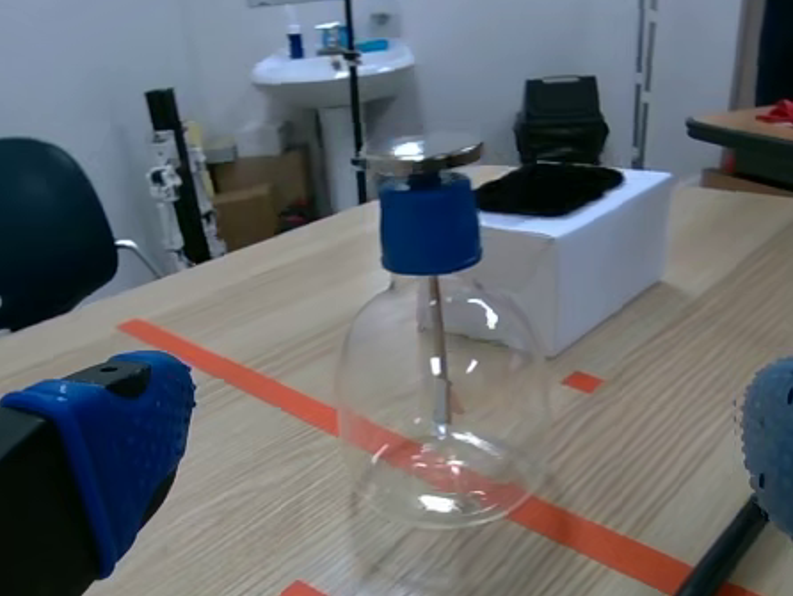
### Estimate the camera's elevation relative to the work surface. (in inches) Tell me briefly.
It's 8.2 in up.

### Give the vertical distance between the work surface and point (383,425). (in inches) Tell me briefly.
It's 2.2 in up.

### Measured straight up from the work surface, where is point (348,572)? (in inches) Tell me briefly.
Its height is 0.0 in.

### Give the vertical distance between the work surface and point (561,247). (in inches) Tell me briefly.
It's 2.7 in up.

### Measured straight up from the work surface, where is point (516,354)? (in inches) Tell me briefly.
Its height is 3.0 in.

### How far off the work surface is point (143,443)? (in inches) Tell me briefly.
Its height is 6.0 in.

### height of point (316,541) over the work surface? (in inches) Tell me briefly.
Its height is 0.0 in.

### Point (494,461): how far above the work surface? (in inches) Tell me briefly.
Its height is 1.5 in.

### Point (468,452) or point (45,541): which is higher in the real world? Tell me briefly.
It's point (45,541).

